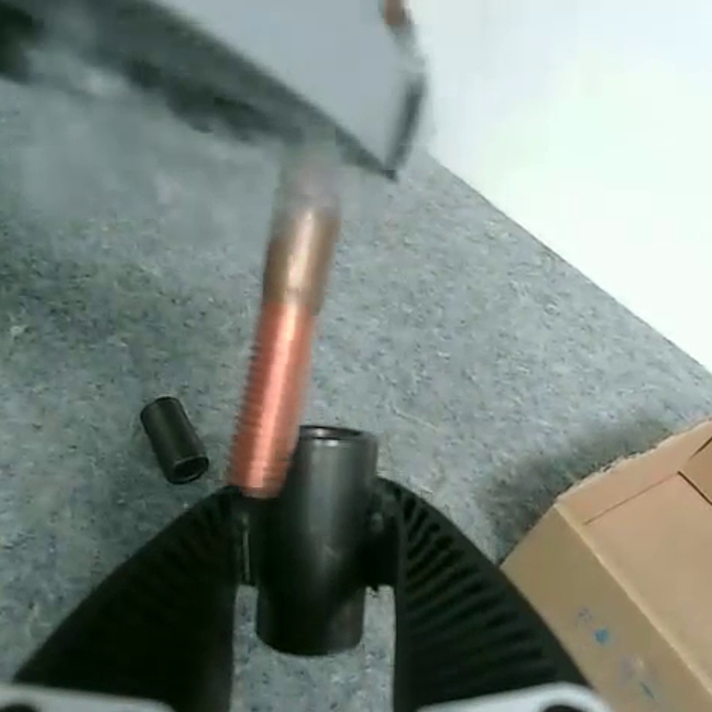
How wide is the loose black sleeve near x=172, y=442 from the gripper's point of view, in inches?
0.8 in
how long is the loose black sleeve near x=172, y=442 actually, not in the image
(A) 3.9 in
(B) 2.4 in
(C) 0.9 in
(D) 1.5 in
(D) 1.5 in
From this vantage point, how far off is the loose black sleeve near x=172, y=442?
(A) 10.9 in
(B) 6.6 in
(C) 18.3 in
(A) 10.9 in
